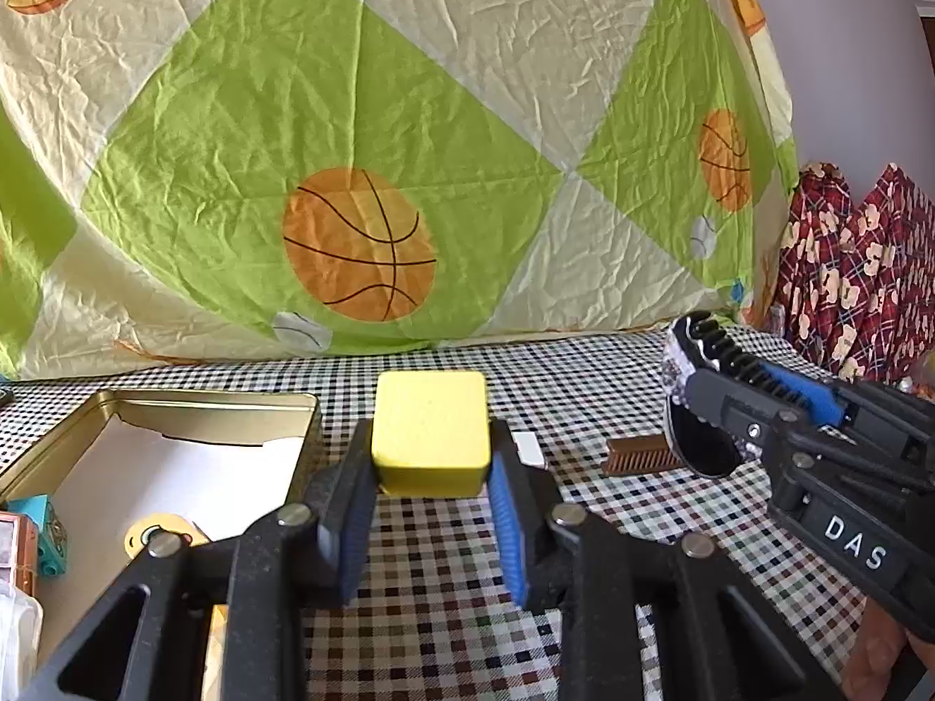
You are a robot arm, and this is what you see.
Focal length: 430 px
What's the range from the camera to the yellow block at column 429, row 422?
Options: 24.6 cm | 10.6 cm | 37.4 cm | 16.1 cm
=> 10.6 cm
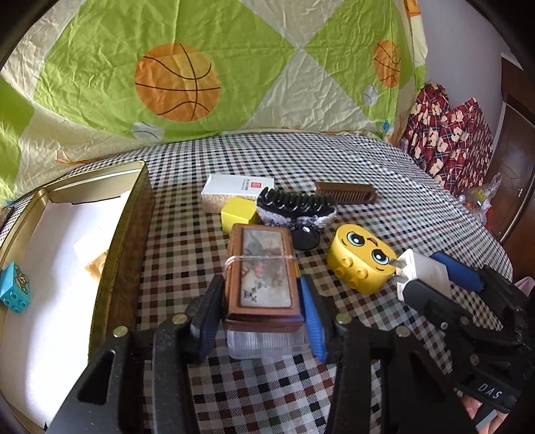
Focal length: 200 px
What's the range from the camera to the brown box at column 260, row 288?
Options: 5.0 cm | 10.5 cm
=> 10.5 cm
